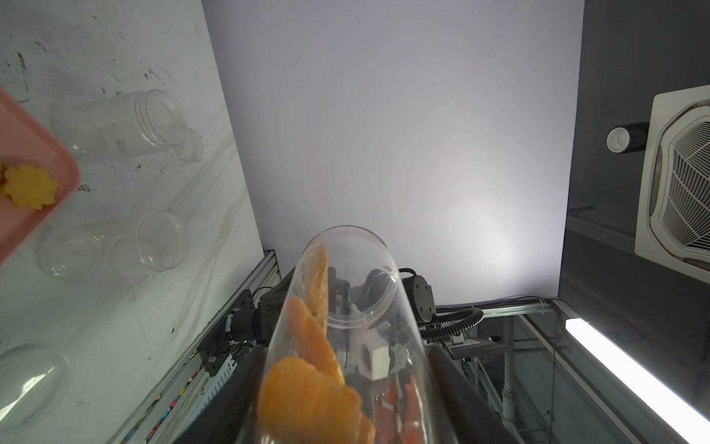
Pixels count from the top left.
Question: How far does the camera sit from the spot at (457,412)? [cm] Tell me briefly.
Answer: About 6.8 cm from the camera.

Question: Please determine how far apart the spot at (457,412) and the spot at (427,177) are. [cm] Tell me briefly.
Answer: Estimated: 74.6 cm.

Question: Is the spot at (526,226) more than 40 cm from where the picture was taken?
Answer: Yes

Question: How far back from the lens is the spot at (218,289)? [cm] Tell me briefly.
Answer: Somewhere near 54.7 cm.

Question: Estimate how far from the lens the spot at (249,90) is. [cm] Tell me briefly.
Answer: Roughly 72.2 cm from the viewpoint.

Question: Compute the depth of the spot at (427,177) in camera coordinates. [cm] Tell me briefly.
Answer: The spot at (427,177) sits about 76.3 cm away.

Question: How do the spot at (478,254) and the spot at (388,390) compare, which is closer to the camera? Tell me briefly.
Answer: Should be the spot at (388,390).

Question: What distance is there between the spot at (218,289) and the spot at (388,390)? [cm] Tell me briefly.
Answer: About 57.4 cm apart.

